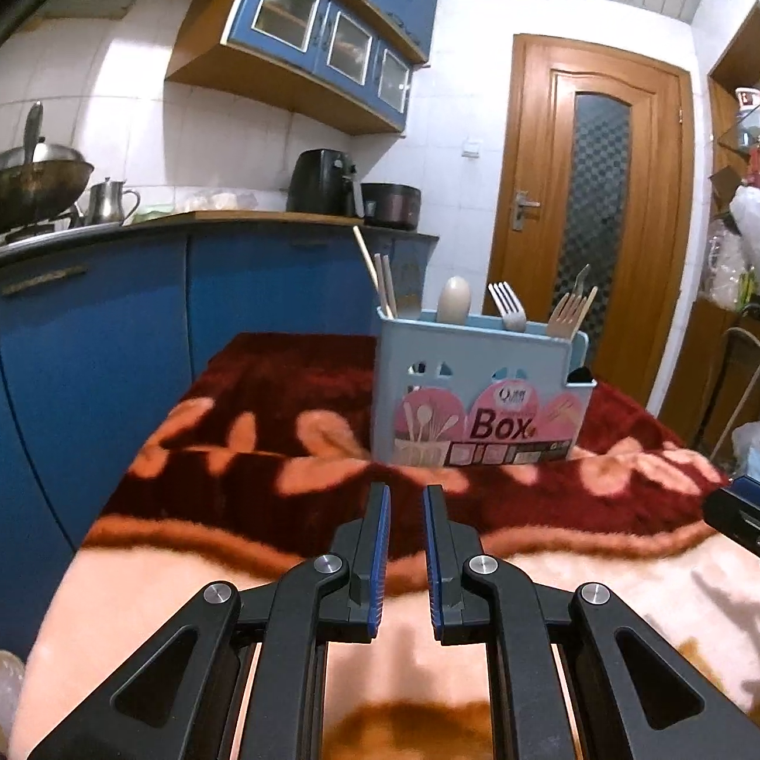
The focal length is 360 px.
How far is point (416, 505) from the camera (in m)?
0.230
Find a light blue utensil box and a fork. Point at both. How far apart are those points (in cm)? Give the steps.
Light blue utensil box: at (477, 391), depth ≈ 25.9 cm
Fork: at (510, 307), depth ≈ 31.0 cm
Gap in the image plane ≈ 8.8 cm
Depth gap = 31.0 − 25.9 = 5.1 cm
Straight-line distance = √(gap in the image plane² + depth gap²) = √(8.8² + 5.1²) = 10.2 cm
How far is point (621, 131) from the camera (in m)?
1.019
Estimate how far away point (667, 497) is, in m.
0.253
